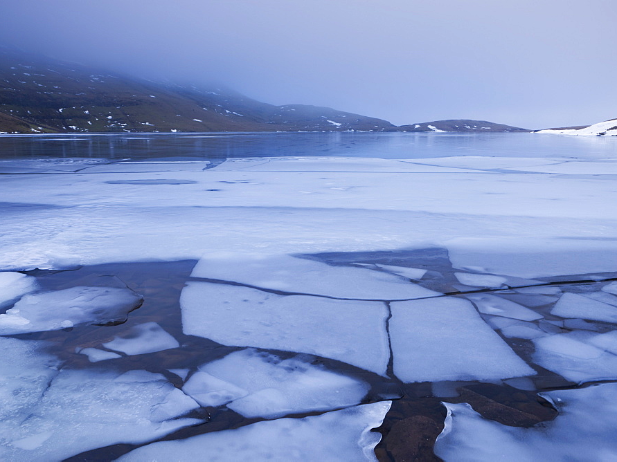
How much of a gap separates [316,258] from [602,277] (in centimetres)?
191

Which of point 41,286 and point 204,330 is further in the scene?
point 41,286

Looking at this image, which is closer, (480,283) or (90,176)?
(480,283)

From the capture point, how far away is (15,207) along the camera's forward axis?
5196 mm

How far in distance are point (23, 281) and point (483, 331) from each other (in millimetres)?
2803

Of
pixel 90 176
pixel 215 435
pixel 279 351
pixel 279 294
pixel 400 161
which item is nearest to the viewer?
pixel 215 435

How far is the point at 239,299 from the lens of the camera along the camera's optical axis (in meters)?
2.47

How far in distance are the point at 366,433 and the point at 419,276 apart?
163 centimetres

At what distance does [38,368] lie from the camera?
173cm

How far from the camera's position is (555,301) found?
2492 millimetres

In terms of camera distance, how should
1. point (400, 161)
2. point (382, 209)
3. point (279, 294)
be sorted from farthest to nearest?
point (400, 161) > point (382, 209) > point (279, 294)

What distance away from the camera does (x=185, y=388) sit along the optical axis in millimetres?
1635

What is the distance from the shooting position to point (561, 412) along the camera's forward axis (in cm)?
153

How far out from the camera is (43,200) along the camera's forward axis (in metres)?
5.62

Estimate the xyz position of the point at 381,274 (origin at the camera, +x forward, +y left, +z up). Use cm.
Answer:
(291, -49, -30)

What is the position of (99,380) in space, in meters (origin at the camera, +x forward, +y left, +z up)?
(1.67, 0.84, -0.60)

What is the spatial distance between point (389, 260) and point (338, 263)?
40cm

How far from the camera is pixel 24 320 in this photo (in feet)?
7.11

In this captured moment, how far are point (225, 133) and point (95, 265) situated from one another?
64.3m

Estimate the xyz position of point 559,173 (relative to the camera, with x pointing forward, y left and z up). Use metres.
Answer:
(9.53, -5.52, 1.28)

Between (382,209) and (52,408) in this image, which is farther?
(382,209)

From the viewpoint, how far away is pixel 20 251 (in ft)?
10.7

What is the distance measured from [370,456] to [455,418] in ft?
1.21
